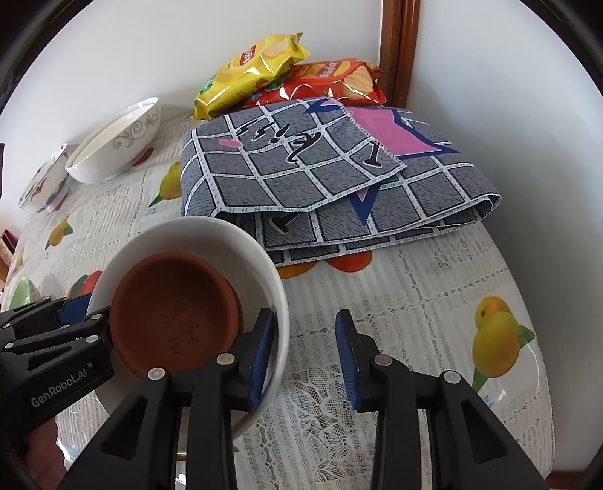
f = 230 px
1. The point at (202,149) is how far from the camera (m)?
0.169m
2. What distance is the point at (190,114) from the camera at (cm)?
35.6cm
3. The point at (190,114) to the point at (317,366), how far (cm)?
48.1cm
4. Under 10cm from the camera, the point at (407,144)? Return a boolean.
False
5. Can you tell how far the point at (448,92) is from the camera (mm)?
264mm
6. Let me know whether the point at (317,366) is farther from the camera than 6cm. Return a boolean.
True
